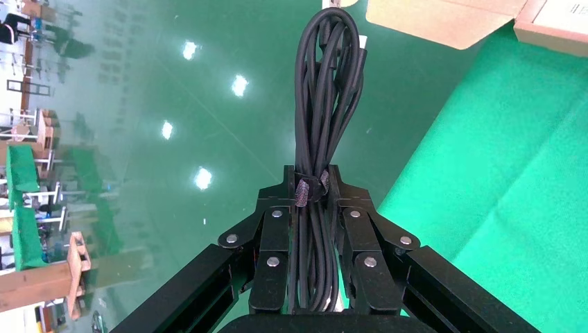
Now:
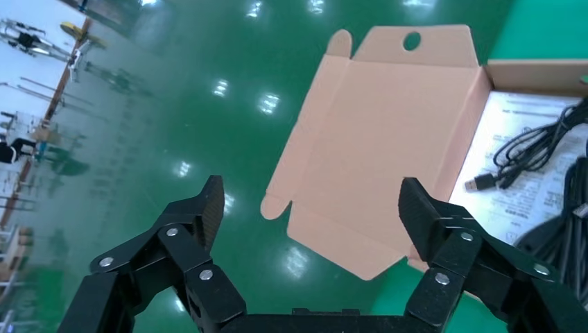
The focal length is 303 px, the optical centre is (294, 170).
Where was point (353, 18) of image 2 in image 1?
out of view
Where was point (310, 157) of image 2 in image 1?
out of view
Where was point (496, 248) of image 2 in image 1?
on the gripper
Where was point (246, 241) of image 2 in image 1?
hidden
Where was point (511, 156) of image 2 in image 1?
out of view
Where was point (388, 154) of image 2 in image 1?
out of view
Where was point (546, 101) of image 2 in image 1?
out of view
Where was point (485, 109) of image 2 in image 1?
out of view
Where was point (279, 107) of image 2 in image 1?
out of view
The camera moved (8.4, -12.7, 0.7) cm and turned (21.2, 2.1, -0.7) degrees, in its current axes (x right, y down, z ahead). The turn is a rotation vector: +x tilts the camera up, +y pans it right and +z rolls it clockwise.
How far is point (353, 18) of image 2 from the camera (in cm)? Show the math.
Match in image 1: out of view, so can't triangulate
Depth by eye: about 52.5 cm
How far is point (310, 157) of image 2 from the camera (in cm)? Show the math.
Match in image 1: out of view, so can't triangulate
Depth by eye: about 46.6 cm
